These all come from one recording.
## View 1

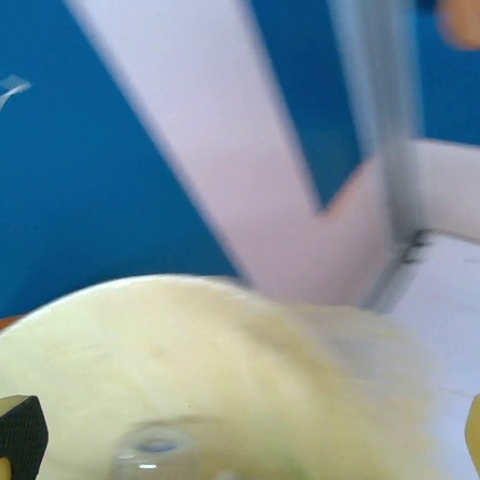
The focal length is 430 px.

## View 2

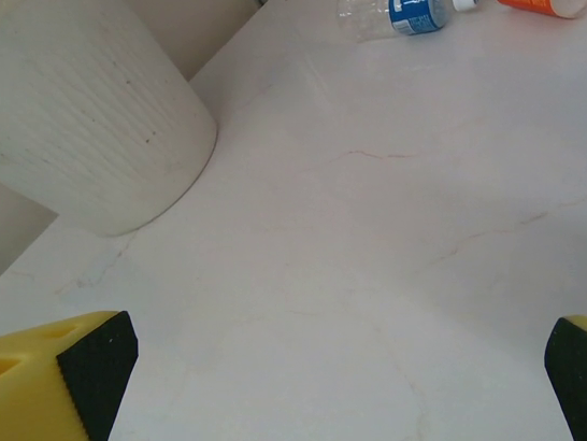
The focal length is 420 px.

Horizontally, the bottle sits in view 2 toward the right.
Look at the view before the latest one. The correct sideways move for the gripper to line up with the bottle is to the left.
